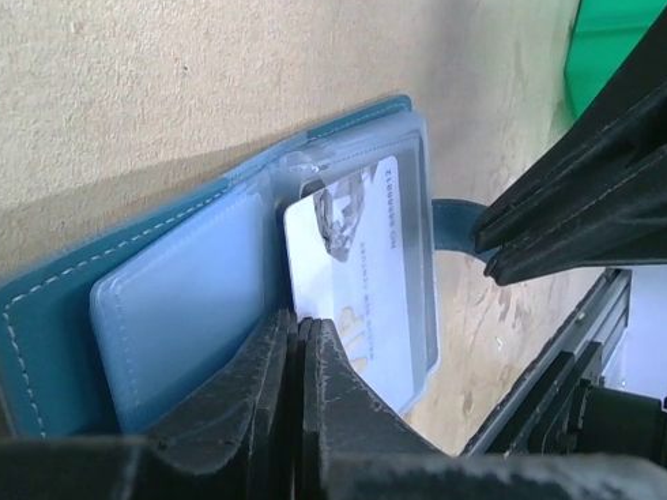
- How far is the card holder near [213, 285] from where the fingertips are?
- 32 millimeters
- I need to line up with the white credit card marked VIP. How far sideways?
- 11 millimeters to the right
- How far ahead of the fingertips is the white credit card marked VIP, measured along the gripper's pointing direction?
- 24 millimeters
